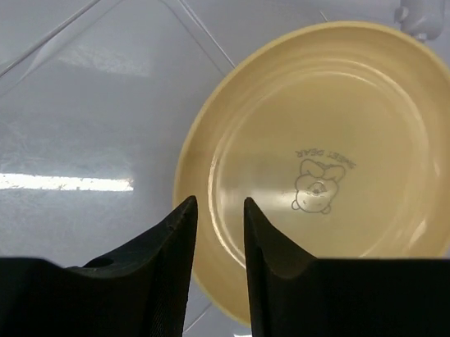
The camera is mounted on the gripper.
1. Would a 10 cm advance of the TCP along its approach vector fall short of the pale orange plate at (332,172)?
No.
2. Is the small white knob positioned less than 30 cm from the arm's fingertips?
Yes.
3. whats the distance to the plastic bin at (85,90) from the gripper fingers
(Unit: centimetres)
Around 12.1 cm, I'd say.
4. Tell me if the pale orange plate is further right than the fingers.
Yes.
